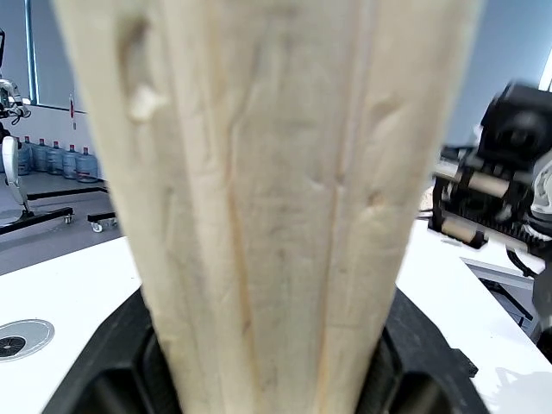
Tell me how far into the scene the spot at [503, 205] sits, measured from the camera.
15.5cm

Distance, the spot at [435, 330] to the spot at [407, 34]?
5.9cm

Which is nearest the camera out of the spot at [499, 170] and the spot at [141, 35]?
the spot at [141, 35]

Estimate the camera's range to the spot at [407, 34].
4.0cm

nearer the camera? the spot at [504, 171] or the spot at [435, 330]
the spot at [435, 330]

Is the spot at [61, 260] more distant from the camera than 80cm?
no

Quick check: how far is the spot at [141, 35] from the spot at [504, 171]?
18.5cm

